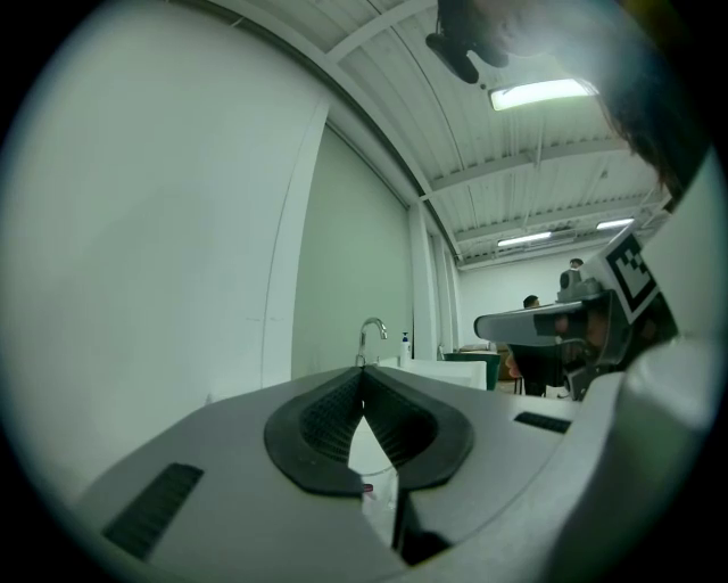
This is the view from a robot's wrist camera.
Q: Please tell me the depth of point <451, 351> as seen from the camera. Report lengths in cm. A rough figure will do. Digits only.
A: 231
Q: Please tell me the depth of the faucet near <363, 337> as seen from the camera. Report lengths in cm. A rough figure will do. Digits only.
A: 66
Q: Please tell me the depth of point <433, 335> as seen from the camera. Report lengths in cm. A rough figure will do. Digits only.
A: 171
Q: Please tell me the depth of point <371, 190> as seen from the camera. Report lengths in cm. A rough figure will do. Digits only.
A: 141
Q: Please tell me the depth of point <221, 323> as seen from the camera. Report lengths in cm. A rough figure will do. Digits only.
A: 36
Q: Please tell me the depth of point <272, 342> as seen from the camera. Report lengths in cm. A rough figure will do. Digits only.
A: 46
